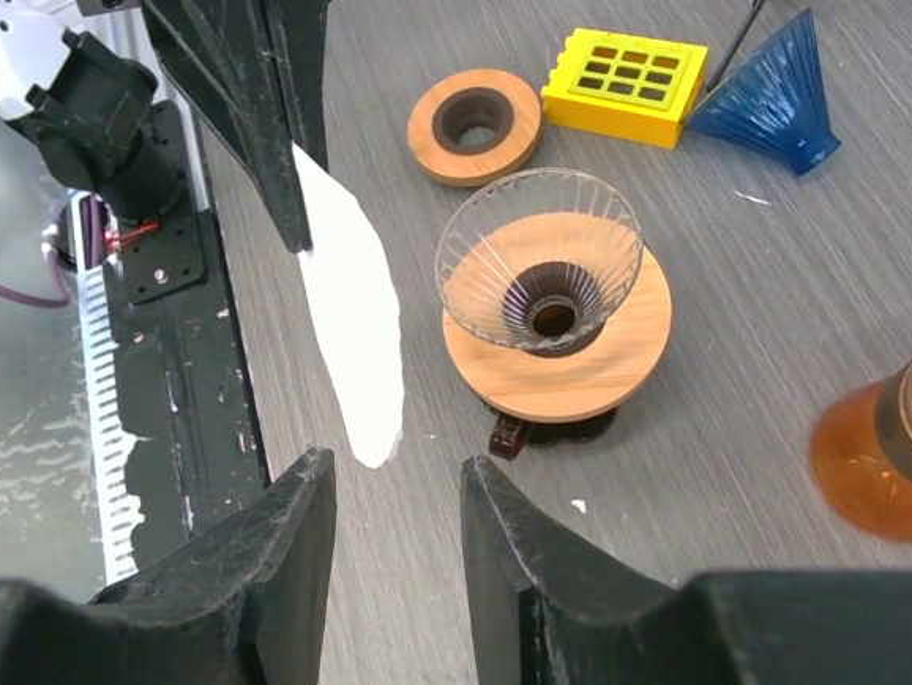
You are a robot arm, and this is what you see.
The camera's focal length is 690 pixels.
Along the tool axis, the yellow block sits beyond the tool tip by 15 in.
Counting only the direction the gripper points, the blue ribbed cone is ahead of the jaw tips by 13 in.
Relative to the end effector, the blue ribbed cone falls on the right.
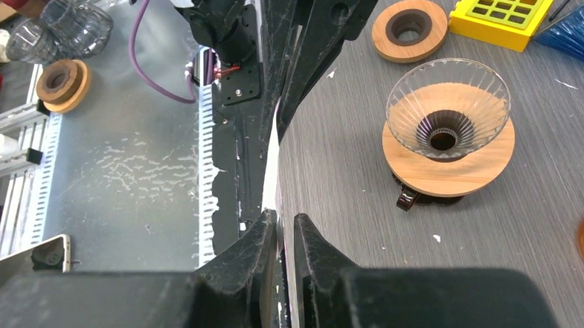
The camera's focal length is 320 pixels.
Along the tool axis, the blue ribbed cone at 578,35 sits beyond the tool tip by 10 in.
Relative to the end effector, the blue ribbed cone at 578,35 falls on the right.
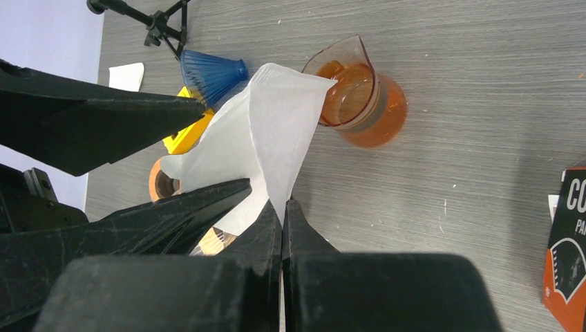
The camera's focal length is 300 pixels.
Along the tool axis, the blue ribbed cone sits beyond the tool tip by 12 in.
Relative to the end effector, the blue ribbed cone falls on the left.
